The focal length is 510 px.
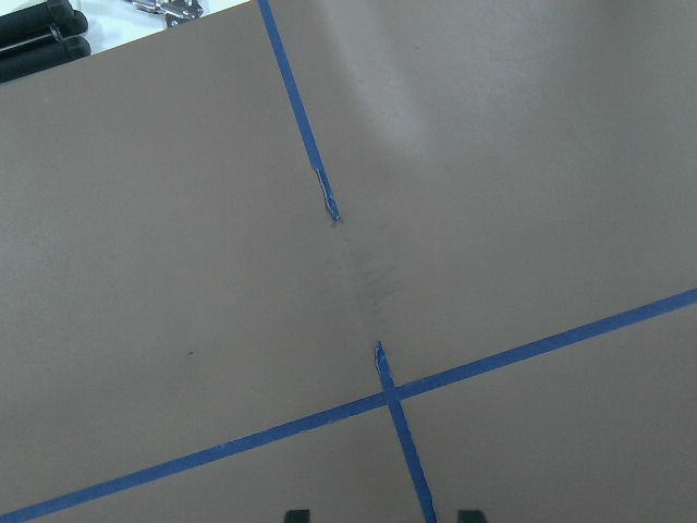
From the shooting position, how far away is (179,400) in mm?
402

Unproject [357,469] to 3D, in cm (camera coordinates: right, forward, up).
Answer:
(0.6, 37.2, -15.0)

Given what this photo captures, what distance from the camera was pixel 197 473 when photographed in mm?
385

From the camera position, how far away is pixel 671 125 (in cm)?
41.7

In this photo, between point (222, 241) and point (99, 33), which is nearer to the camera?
point (222, 241)

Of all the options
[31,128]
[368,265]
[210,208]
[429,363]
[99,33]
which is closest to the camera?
[429,363]

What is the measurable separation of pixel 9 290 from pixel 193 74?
0.258 metres

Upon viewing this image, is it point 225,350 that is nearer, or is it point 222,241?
point 225,350

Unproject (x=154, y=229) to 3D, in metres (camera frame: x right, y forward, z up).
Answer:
(-0.172, 0.447, 0.031)

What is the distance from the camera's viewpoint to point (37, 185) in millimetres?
474

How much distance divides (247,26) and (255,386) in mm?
344

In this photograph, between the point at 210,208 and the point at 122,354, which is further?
the point at 210,208

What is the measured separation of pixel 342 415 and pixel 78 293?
0.824 feet

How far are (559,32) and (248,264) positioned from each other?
345 millimetres

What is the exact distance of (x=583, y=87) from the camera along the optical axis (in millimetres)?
436

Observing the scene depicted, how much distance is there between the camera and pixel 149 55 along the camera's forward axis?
0.500 meters

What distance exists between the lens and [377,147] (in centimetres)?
44.3

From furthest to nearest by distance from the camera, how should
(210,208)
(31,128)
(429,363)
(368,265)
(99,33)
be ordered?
(99,33) → (31,128) → (210,208) → (368,265) → (429,363)

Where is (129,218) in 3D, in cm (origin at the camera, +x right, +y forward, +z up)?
(-19.6, 45.2, 4.1)

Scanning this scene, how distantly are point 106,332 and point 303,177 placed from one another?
0.212 metres

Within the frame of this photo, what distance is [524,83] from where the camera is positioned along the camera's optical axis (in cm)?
44.4

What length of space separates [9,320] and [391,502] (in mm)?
355

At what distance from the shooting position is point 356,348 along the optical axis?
397 mm
